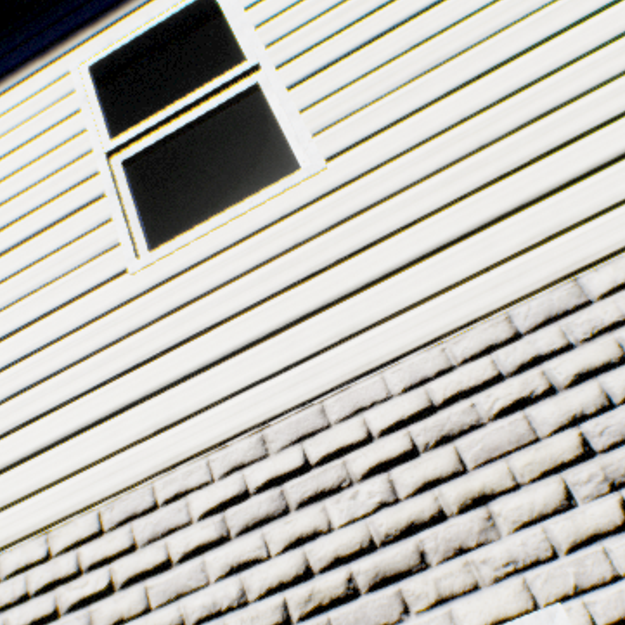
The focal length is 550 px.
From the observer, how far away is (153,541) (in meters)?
2.05

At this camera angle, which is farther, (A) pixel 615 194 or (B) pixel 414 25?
(B) pixel 414 25

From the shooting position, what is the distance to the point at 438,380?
2013 millimetres

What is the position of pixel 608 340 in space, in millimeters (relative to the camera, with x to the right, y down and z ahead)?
(1004, 107, 1910)

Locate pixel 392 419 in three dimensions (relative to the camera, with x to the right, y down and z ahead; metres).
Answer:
(0.29, 0.40, 2.00)

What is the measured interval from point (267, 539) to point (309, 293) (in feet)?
3.25

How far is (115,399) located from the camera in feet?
7.78

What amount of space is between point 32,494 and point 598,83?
9.45 feet

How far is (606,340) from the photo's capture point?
191cm

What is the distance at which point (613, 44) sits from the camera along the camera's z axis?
2.40 meters

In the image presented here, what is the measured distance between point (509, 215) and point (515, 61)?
749 millimetres

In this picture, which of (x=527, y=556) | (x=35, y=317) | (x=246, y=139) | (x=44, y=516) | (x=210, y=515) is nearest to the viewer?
(x=527, y=556)

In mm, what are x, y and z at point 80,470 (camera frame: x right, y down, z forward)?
(-991, 680, 2271)

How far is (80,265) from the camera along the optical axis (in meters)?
2.75

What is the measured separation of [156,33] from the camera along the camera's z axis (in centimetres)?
337

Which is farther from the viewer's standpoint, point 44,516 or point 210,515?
point 44,516

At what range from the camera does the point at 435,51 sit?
8.73ft

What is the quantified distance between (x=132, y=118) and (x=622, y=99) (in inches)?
140

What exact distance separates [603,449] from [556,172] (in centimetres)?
108

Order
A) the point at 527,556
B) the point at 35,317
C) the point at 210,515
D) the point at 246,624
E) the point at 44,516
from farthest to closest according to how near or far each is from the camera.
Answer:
the point at 35,317 > the point at 44,516 > the point at 210,515 > the point at 246,624 > the point at 527,556

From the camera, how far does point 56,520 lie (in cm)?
220

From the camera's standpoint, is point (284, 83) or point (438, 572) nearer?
point (438, 572)

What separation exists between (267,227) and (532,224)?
3.58ft
